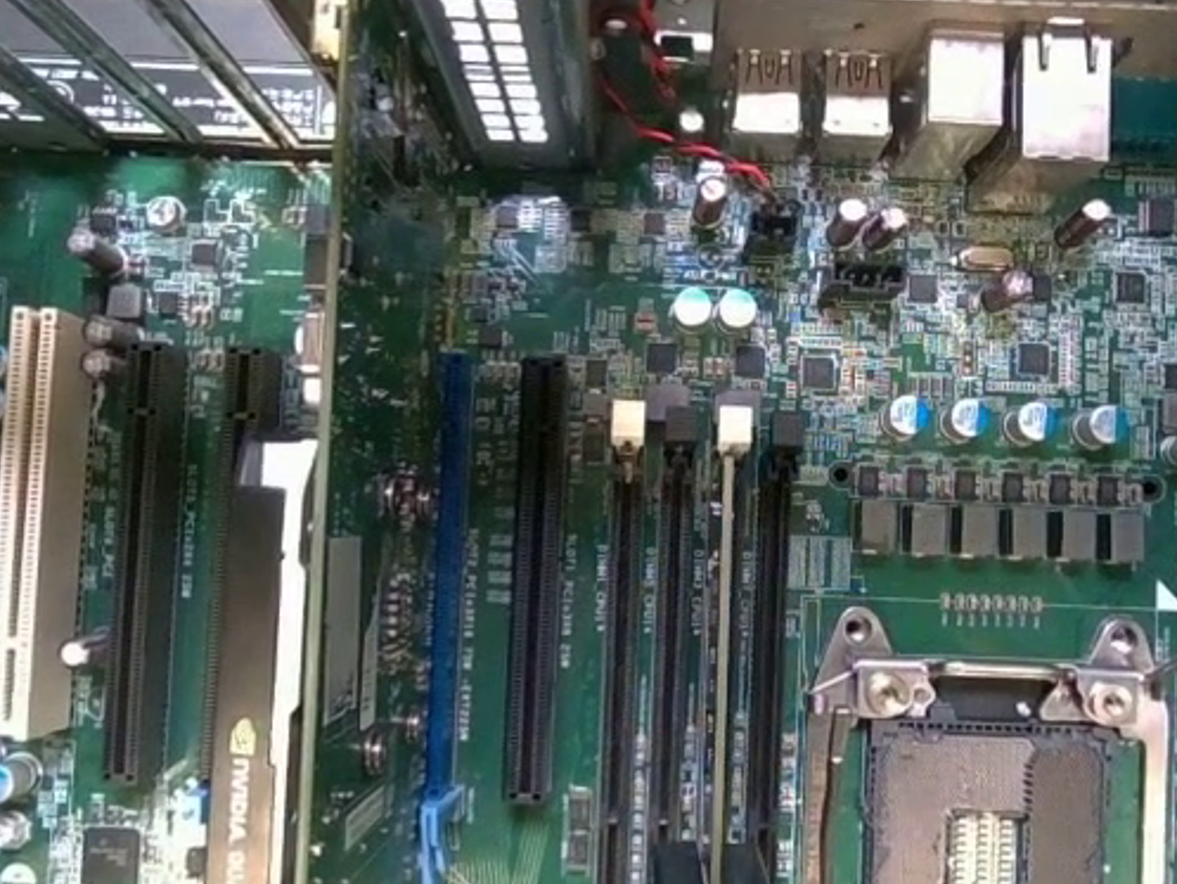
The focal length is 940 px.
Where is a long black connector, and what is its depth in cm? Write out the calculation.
Location: (543, 373)
Edges: (526, 804), (545, 357)
Span in the image = √((545 - 526)² + (804 - 357)²) = 447 px
Real span ≈ 9.1 cm
Depth = focal length · real span / span in the image = 940 · 9.1 / 447 = 19.1 cm
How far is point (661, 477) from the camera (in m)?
0.19
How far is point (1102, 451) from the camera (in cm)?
19.7
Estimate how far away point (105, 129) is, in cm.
19.1
